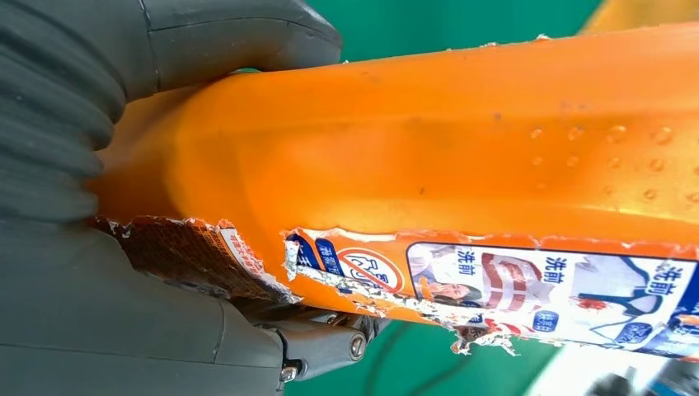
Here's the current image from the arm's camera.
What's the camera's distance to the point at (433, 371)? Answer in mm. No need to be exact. roughly 368mm
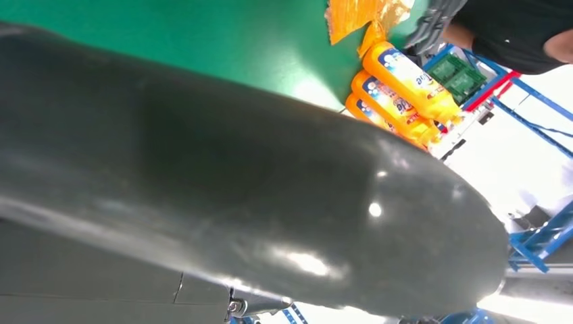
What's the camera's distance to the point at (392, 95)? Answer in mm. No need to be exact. roughly 709mm
